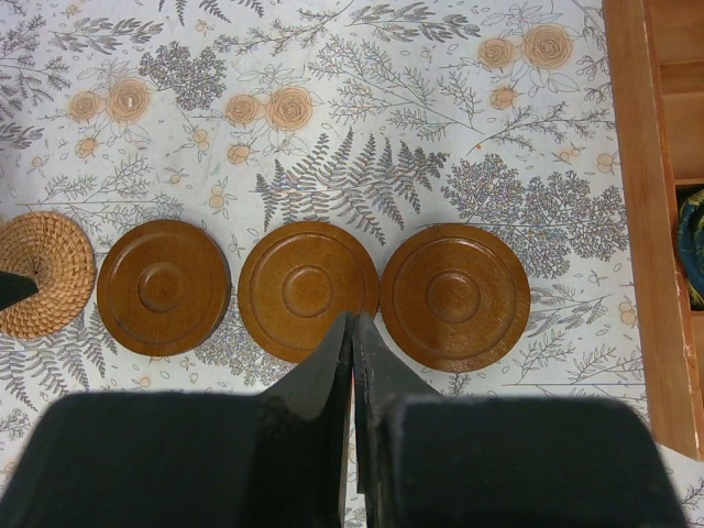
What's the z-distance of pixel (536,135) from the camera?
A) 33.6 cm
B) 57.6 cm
A
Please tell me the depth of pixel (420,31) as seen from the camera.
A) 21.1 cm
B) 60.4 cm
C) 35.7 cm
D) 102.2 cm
C
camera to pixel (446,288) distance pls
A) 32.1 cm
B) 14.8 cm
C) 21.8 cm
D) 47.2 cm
A
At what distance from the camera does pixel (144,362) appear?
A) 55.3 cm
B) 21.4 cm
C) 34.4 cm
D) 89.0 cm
C
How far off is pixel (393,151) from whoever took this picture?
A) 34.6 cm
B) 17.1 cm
A
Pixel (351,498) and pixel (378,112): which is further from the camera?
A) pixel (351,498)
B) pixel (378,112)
B
